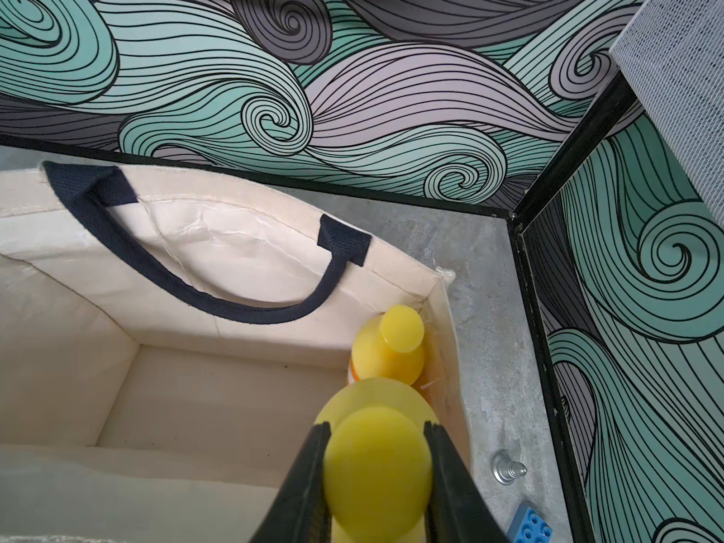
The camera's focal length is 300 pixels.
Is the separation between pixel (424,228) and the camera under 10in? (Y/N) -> N
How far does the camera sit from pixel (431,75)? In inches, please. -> 16.8in
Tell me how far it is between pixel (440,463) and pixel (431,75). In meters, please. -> 0.472m
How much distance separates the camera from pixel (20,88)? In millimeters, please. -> 493mm
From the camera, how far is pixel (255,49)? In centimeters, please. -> 42.4cm
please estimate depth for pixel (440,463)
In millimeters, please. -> 76mm
